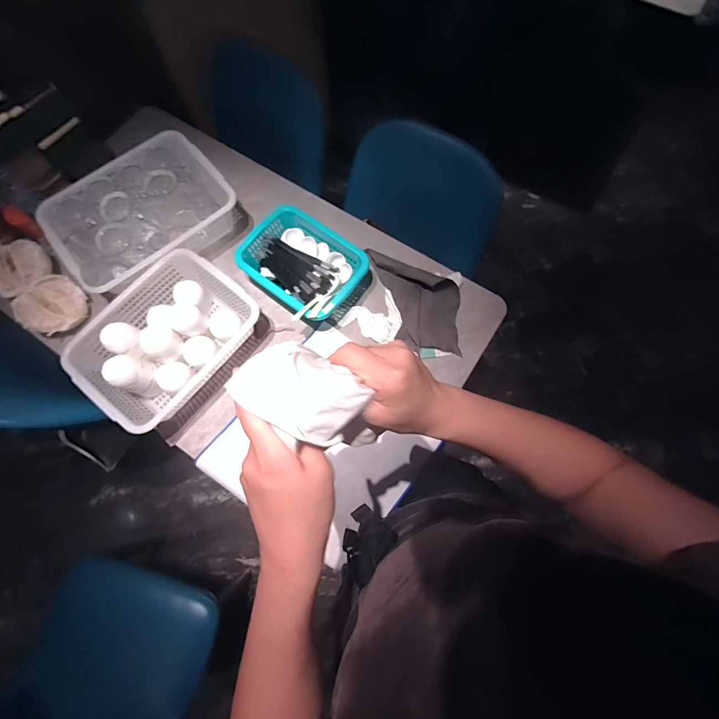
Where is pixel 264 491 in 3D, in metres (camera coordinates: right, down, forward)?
(-0.071, 0.098, 0.276)

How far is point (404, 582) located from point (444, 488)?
18.02 inches

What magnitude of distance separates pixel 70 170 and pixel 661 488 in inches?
52.78

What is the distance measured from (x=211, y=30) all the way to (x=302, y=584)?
1835mm

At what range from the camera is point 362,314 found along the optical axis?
85.4 centimetres

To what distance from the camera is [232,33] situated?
138.2cm

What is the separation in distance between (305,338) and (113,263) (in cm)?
47.2

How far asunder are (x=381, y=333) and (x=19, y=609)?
1729mm

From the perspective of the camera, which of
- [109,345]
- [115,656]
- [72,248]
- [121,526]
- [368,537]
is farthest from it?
[121,526]

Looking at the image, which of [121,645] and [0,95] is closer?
[0,95]

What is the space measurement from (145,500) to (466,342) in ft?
4.48

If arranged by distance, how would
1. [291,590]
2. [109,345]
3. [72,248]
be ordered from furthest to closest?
[72,248] > [109,345] > [291,590]

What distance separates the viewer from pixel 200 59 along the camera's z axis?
139.8cm

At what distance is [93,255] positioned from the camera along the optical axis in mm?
852

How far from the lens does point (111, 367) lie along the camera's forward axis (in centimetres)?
74.1

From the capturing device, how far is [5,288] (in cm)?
88.6

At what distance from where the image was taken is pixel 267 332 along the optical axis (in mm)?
879

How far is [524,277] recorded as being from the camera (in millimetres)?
1634

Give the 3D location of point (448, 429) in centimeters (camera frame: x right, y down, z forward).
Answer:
(7.9, 6.2, 33.0)

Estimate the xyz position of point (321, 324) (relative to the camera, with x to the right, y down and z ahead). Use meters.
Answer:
(-0.088, -0.081, 0.863)

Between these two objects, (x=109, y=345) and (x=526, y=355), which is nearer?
(x=109, y=345)

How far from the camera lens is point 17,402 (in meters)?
0.84

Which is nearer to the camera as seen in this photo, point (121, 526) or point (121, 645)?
point (121, 645)
